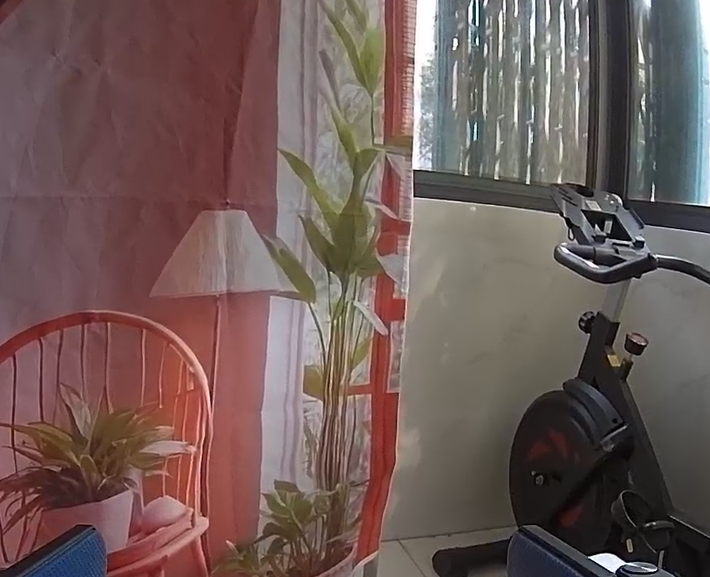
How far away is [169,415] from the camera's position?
2.700 ft

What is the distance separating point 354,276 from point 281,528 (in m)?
0.47

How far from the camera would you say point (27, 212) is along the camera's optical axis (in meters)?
0.63

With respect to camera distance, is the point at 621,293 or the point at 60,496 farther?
the point at 621,293

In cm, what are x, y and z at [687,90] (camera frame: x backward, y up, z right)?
(-166.3, 63.7, 101.8)

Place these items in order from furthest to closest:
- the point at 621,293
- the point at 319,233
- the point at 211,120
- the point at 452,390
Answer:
the point at 452,390 → the point at 621,293 → the point at 319,233 → the point at 211,120

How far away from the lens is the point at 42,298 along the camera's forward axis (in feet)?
2.15

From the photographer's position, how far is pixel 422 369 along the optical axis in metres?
1.68

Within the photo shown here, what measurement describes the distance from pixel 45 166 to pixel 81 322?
193mm

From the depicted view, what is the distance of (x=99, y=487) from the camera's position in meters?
0.74

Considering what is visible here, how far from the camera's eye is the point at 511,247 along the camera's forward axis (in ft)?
5.66

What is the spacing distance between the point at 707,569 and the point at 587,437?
459mm

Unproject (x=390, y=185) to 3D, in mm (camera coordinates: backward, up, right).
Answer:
(-1171, 195, 67)

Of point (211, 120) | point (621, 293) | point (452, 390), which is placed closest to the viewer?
point (211, 120)

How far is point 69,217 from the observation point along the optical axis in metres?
0.68

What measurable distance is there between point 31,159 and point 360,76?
62.0cm

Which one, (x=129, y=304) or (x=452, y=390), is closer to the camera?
(x=129, y=304)

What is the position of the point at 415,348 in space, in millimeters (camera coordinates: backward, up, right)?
(-1671, -158, 161)

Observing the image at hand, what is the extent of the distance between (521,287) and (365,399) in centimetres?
75.0

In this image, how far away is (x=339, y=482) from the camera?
1.15 m

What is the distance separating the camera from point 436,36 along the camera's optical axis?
174.4 centimetres

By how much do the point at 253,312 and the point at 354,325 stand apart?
0.819ft
